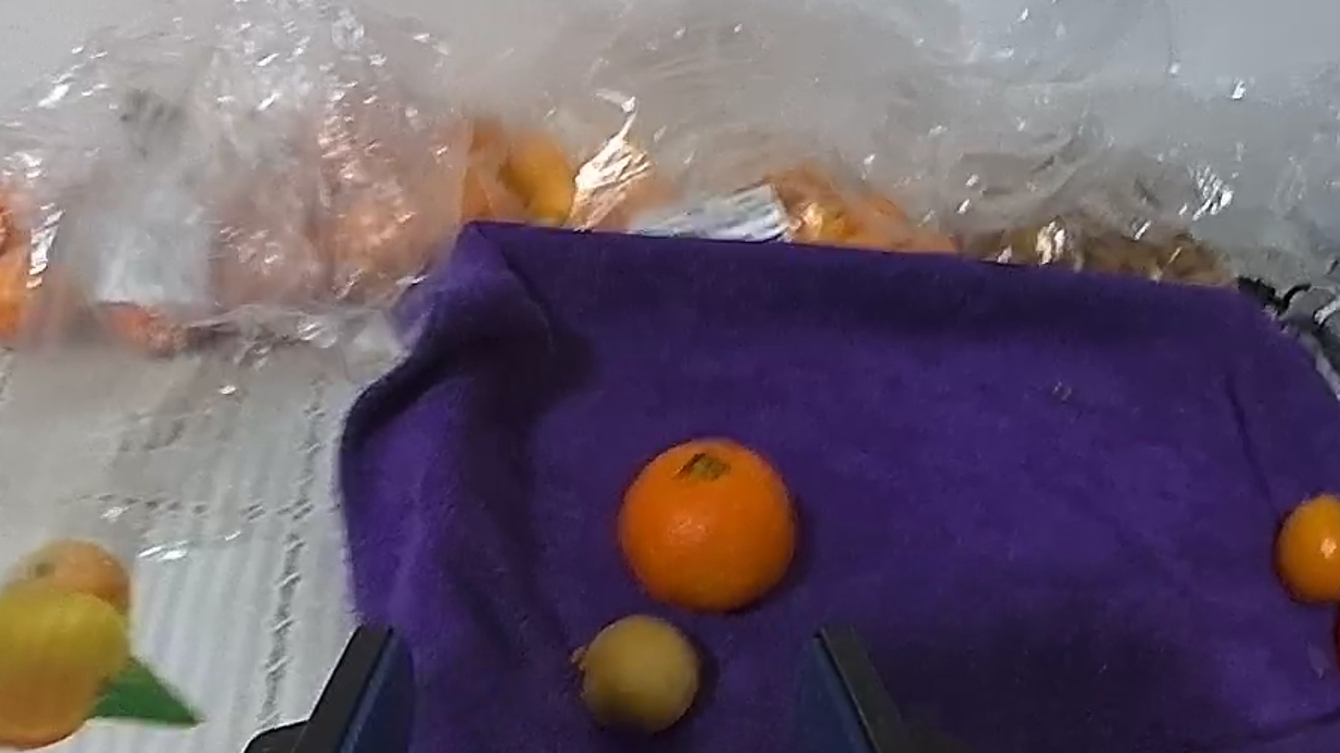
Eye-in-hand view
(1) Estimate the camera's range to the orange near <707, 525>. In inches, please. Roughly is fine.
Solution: Approximately 8 inches.
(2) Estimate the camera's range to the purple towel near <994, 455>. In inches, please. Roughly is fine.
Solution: Approximately 11 inches.
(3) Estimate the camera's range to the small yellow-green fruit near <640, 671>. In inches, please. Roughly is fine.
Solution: Approximately 7 inches.
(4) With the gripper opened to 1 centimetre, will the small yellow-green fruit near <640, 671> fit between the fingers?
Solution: nope
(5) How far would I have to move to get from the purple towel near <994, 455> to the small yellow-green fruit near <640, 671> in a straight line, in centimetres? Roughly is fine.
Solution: Close to 16 centimetres.
